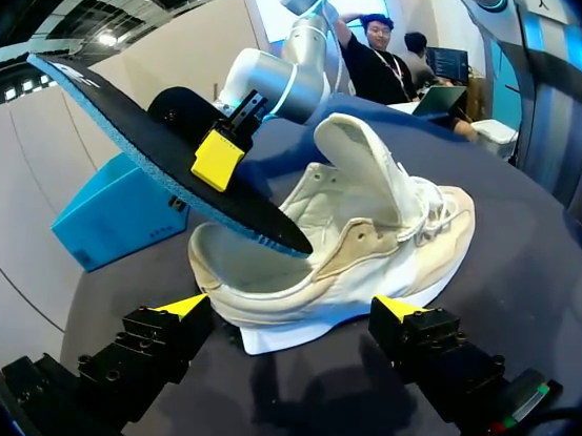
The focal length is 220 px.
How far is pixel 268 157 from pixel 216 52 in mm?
2048

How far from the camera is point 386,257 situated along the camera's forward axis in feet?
0.457

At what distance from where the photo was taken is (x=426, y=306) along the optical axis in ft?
0.569

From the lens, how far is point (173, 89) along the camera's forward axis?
0.542 feet

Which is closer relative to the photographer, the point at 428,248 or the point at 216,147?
the point at 216,147

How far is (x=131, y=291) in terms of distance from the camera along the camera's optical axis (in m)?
0.276

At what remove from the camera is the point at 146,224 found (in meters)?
0.330

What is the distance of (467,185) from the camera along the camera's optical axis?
277mm

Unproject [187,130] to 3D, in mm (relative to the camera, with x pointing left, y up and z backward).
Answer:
(96, 81, -180)

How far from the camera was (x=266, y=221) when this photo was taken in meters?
0.124

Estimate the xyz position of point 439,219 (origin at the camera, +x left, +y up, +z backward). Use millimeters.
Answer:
(-123, -1, -156)

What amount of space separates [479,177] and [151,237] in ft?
1.967

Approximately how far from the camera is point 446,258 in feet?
0.522

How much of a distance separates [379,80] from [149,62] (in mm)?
2273

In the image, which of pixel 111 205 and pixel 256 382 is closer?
pixel 256 382

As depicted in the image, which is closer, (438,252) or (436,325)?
(436,325)

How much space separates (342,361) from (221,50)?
2472mm

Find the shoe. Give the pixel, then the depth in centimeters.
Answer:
(379, 262), 13.8 centimeters
